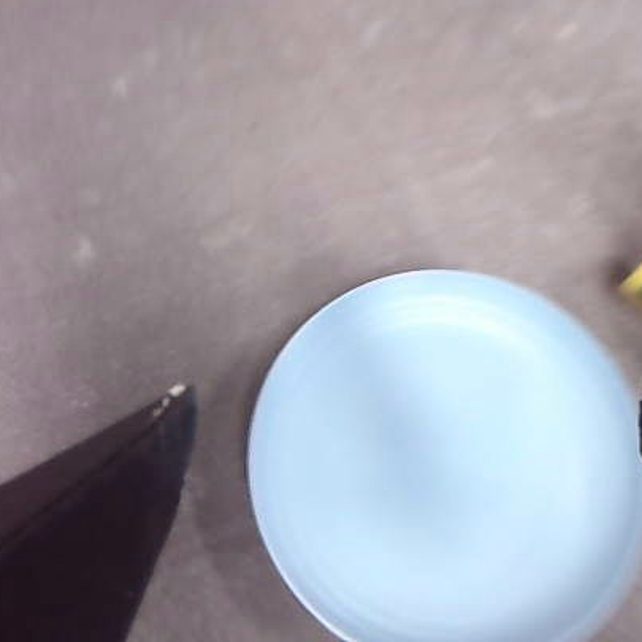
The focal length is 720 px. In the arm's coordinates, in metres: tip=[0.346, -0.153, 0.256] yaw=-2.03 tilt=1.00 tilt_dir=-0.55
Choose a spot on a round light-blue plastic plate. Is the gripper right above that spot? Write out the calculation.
Round light-blue plastic plate: at (447, 476)
Where the gripper would land: (348, 631)
Offset right in the image ≈ 0.047 m
Offset up in the image ≈ 0.074 m
Image right, in the arm's axes = (cos(yaw), sin(yaw)) = (cos(-2.03), sin(-2.03)) = (-0.443, -0.896)
Image up, in the arm's axes = (-sin(yaw), cos(yaw)) = (0.896, -0.443)
Move = offset right × image right + offset up × image up = 0.047 × (-0.443, -0.896) + 0.074 × (0.896, -0.443) = (0.045, -0.075) m
Target = tip + move = (0.346, -0.153) + (0.045, -0.075) = (0.391, -0.228) m
Length of the move = √(0.045² + (-0.075)²) = 0.087 m
Lined up (within 0.02 m)? 0.087 ≥ 0.02, so no
